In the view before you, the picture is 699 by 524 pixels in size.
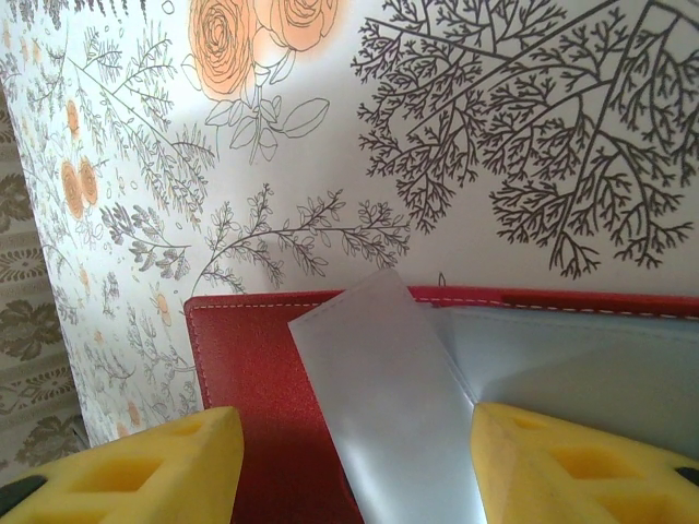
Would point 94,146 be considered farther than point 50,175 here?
No

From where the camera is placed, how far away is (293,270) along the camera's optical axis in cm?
13.7

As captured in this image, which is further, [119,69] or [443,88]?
[119,69]

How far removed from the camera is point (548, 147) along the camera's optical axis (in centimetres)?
7.7

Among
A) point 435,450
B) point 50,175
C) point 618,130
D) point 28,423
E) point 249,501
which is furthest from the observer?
point 28,423

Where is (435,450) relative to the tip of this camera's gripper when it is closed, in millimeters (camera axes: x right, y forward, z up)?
(18, 5, -8)

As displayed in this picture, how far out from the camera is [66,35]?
23.3 cm

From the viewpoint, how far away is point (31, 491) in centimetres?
6.0

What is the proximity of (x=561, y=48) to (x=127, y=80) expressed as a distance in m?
0.189

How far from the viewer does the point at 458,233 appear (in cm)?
9.4

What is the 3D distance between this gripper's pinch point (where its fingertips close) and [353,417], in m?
0.008

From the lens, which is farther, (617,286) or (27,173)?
(27,173)

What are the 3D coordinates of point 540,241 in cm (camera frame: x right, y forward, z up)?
(3.6, 8.2, 0.4)

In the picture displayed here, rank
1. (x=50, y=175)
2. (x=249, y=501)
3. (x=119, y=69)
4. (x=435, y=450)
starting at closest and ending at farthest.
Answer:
(x=435, y=450)
(x=249, y=501)
(x=119, y=69)
(x=50, y=175)

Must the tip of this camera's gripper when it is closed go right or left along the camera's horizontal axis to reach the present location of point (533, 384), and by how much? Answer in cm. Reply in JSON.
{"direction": "right", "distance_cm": 3.7}

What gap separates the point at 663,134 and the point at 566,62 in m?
0.020

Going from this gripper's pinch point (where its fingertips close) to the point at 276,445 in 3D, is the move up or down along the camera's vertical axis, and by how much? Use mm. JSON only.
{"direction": "down", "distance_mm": 23}

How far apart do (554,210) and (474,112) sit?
0.025 meters

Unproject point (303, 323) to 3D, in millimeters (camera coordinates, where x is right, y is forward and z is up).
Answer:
(-12, 104, -15)

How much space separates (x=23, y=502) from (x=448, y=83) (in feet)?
0.328

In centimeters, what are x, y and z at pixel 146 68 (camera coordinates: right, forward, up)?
(-8.6, 17.7, 8.1)

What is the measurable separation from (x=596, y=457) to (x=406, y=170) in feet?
0.221

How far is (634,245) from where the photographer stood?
7.1 cm

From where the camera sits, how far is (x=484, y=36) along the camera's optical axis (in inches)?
3.16

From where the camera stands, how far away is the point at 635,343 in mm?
74

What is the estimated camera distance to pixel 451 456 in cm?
9.8

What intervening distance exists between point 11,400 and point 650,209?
0.591m
